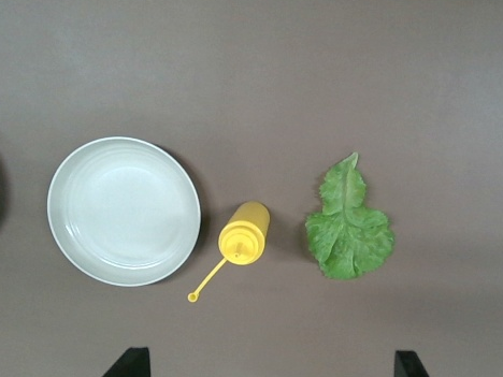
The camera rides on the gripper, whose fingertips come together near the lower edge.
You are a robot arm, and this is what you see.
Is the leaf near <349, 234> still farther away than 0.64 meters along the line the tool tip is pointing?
no
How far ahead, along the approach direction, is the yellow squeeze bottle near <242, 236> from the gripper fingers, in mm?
258 millimeters along the approach axis.
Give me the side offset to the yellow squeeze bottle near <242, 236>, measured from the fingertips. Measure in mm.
Just about 49 millimeters to the left.
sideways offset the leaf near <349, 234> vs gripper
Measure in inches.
It's 3.0 inches to the right.
